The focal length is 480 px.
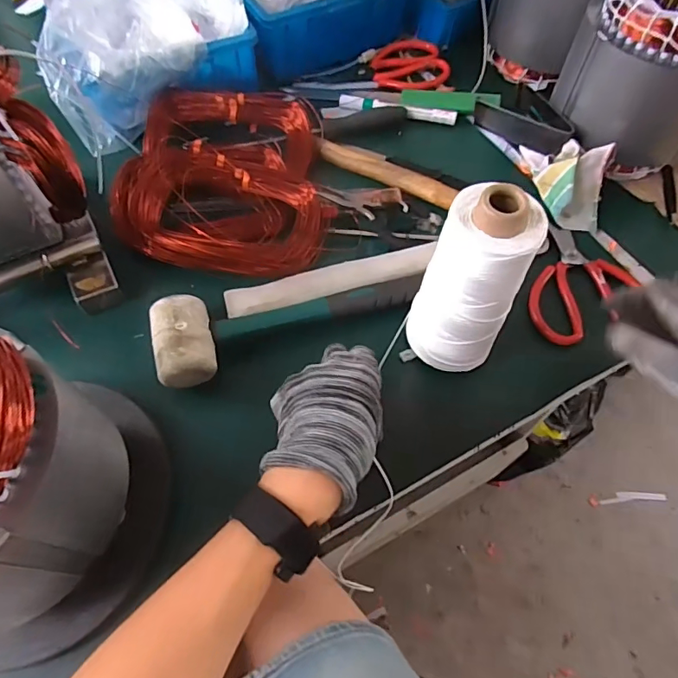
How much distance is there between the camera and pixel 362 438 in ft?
1.040

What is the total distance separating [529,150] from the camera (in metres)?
0.533

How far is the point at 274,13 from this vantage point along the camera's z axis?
0.553 m

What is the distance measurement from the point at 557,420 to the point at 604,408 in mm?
438

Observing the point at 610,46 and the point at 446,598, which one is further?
the point at 446,598

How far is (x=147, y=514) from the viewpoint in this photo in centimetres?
34.2

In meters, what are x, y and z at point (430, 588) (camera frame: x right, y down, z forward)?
(0.183, 0.501, 0.971)

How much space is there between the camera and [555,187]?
48.5 cm

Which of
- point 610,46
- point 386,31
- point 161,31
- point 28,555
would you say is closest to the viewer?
point 28,555

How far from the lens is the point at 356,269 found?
44.6cm

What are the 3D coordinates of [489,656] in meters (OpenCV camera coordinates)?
(0.285, 0.600, 0.914)

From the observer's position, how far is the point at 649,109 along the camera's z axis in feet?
1.497

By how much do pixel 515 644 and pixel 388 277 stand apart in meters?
0.850

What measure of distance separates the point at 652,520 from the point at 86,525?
117.9cm

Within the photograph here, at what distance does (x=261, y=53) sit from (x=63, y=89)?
219 mm

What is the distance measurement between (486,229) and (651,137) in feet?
1.047

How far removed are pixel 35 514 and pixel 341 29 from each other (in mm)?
609

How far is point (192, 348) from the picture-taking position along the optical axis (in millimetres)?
379

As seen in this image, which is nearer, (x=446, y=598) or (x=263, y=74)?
(x=263, y=74)

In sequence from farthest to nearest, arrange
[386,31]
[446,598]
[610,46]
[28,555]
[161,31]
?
[446,598], [386,31], [161,31], [610,46], [28,555]

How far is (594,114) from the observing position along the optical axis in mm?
486

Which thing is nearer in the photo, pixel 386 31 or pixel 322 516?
pixel 322 516

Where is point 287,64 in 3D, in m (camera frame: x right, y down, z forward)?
(-0.064, -0.341, 0.601)
